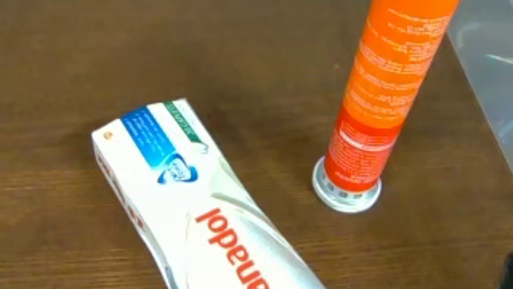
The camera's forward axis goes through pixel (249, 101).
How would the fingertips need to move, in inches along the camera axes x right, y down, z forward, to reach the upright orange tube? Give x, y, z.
(2.1, -1.8, 3.5)

